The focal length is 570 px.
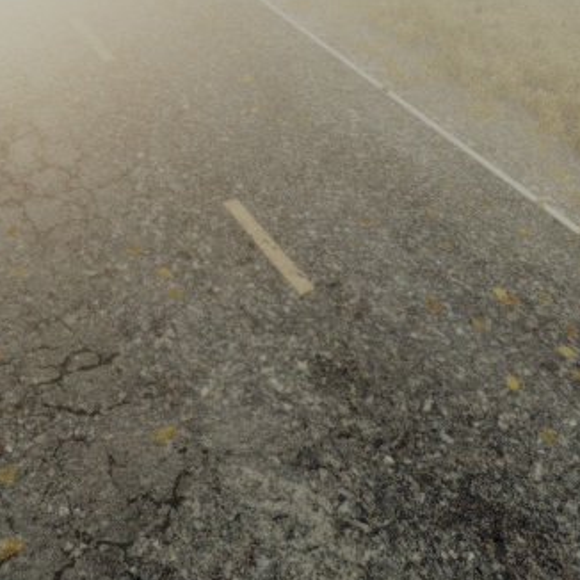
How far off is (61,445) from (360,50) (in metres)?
8.56

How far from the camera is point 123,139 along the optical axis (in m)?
6.71

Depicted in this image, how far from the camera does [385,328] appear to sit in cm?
502

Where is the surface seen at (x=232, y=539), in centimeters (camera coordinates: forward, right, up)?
(368, -35, -157)

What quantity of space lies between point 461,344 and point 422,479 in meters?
1.41

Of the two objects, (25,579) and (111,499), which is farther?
(111,499)

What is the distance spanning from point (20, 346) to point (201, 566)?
7.38ft

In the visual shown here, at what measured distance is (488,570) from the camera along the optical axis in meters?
3.62

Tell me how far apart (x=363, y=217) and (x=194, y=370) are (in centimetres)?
261

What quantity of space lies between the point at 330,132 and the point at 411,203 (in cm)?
168

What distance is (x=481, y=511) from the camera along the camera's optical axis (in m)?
3.89

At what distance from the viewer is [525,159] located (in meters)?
7.99

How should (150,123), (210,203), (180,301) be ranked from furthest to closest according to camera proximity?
(150,123) → (210,203) → (180,301)

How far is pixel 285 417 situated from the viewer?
14.1 feet

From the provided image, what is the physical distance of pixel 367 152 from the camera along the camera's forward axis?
23.6ft

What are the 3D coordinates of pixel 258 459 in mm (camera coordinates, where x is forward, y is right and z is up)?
(4058, -200, -1184)

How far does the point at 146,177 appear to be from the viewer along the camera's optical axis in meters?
6.25

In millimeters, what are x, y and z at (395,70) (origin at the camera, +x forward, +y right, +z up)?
(9411, 1819, 3729)

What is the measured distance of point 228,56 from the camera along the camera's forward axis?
28.5 feet

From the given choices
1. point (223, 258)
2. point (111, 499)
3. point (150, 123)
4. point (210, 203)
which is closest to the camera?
point (111, 499)

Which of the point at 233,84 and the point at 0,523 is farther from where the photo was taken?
the point at 233,84

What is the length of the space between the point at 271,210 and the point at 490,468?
3.34 m

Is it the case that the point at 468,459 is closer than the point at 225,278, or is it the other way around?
the point at 468,459
